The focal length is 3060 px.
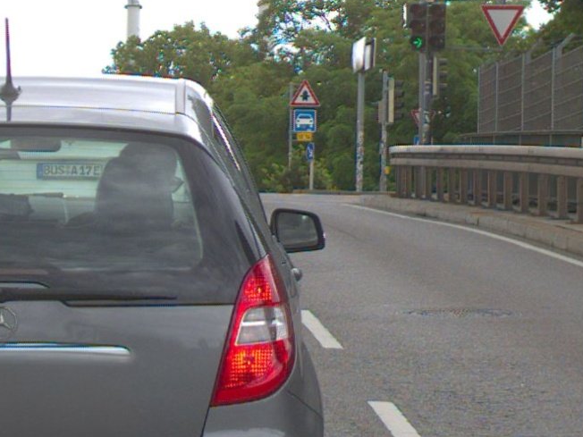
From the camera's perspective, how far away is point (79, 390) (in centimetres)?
794

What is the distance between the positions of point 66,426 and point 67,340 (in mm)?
219

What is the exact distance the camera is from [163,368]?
7.96 m

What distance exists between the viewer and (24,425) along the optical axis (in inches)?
312

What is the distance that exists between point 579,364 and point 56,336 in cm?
955

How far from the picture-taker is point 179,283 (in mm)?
8410

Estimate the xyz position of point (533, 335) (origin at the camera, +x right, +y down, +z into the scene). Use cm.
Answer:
(150, 72, 1913)

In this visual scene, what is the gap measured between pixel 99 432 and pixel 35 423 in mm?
168

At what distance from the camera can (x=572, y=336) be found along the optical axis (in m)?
19.2

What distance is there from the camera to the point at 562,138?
40.1m

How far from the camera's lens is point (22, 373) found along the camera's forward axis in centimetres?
791

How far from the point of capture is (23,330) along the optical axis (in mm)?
7907

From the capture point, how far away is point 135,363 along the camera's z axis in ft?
26.0

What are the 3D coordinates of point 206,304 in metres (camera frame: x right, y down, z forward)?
(-0.22, 0.22, 7.95)

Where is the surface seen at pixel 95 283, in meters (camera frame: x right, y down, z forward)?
(-0.53, 0.18, 8.27)
